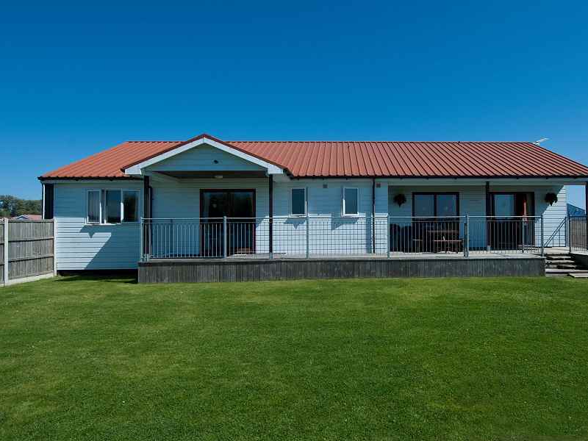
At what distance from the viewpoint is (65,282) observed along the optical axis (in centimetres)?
1176

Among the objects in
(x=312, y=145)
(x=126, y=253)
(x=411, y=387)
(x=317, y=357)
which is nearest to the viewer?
(x=411, y=387)

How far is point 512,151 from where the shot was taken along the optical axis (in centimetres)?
1663

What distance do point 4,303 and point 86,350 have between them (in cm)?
470

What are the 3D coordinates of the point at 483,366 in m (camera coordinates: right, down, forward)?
(2.33, 1.78, 4.62)

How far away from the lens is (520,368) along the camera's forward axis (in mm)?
4544

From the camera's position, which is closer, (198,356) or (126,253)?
(198,356)

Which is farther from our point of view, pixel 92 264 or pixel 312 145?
pixel 312 145

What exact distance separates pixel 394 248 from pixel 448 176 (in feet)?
10.2

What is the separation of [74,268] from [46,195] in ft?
8.75

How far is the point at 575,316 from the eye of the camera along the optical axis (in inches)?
262

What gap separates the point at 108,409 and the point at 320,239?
385 inches

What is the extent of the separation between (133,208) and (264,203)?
180 inches

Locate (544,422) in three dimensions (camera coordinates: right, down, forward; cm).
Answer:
(226, 183, 340)

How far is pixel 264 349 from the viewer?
17.7ft

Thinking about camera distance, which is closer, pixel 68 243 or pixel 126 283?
pixel 126 283

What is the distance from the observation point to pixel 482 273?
10.7 metres

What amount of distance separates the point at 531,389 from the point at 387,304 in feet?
12.5

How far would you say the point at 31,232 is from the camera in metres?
12.4

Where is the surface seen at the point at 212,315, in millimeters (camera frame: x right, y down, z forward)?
(-1540, 1796, 7297)

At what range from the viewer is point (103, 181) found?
13389 mm

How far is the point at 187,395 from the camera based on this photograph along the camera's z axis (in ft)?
13.4

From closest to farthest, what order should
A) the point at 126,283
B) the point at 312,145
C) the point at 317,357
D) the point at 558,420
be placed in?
the point at 558,420 < the point at 317,357 < the point at 126,283 < the point at 312,145
